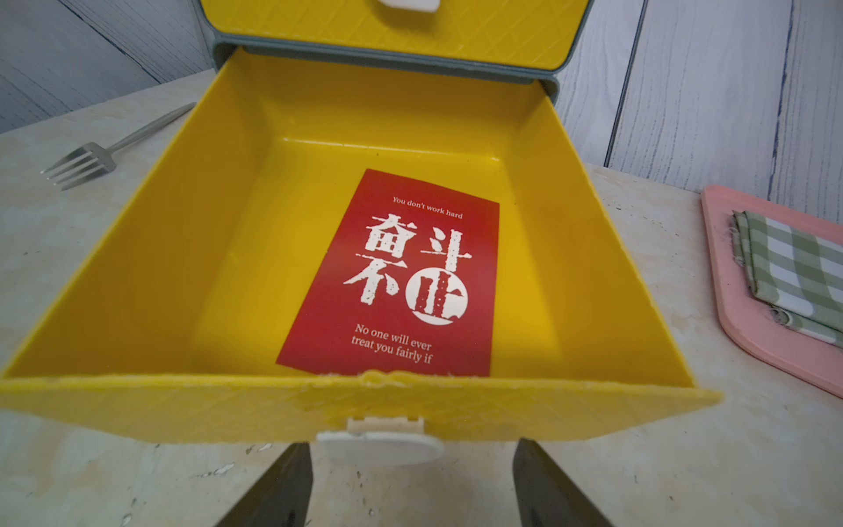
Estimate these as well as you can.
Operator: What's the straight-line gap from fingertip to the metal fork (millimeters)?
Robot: 427 millimetres
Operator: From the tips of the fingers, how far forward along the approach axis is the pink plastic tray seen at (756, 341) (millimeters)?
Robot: 143 millimetres
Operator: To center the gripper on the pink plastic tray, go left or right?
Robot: right
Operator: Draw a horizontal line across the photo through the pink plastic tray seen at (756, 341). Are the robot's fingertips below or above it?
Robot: below
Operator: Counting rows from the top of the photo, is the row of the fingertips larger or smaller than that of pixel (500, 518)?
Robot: smaller
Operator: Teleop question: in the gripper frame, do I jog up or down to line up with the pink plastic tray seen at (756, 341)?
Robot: down
